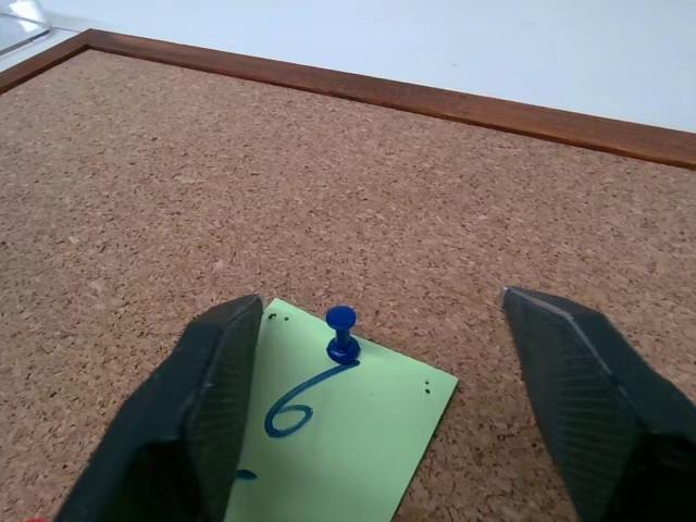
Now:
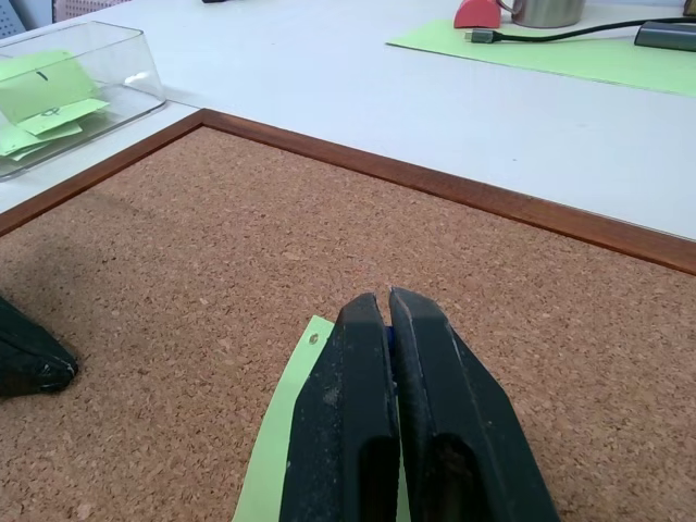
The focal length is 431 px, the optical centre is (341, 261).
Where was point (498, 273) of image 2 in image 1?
[428, 176]
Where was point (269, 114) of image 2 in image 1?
[173, 35]
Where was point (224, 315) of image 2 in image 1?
[98, 254]
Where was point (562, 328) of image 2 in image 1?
[501, 230]
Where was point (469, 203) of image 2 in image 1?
[395, 106]
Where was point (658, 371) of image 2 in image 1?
[609, 266]
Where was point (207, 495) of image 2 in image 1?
[57, 471]
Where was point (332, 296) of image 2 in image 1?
[231, 219]
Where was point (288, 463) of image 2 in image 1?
on the gripper
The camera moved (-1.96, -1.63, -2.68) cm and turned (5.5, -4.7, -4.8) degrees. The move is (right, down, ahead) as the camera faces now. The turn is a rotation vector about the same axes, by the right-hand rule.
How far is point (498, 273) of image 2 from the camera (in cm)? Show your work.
Match in image 1: (428, 176)
Lens distortion: small
Corrected for the turn = (428, 176) rotated by (-5.5, 4.7, 4.8) degrees = (469, 226)
Shift in y = 226 - 273 = -47 px
Pixels from centre = 226 - 261 = -35 px
Depth = (focal length × move down - pixels from centre × move ahead) / shift = (431 × (-1.63) - (-35) × (-2.68)) / (-47) = (-702.53 - 93.8) / (-47) = -796.33 / (-47) = 16.9 cm
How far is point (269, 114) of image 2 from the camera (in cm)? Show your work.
Match in image 1: (173, 35)
Lens distortion: small
Corrected for the turn = (173, 35) rotated by (-5.5, 4.7, 4.8) degrees = (235, 80)
Shift in x = 235 - 269 = -34 px
Pixels from centre = 235 - 341 = -106 px
Depth = (focal length × move right - pixels from centre × move ahead) / shift = (431 × (-1.96) - (-106) × (-2.68)) / (-34) = (-844.76 - 284.08) / (-34) = -1128.84 / (-34) = 33.2 cm
